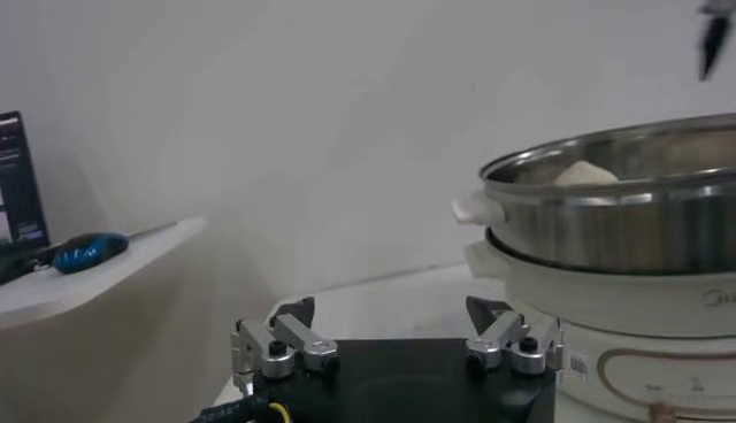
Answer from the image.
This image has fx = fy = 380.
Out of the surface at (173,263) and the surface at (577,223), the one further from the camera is the surface at (173,263).
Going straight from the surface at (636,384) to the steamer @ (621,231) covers 13.2 cm.
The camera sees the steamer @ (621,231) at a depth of 28.1 cm.
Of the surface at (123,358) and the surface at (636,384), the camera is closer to the surface at (636,384).
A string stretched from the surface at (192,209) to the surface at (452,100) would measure 54.3 cm.
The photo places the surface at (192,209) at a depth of 75.0 cm.
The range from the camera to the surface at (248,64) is 68.1 cm.
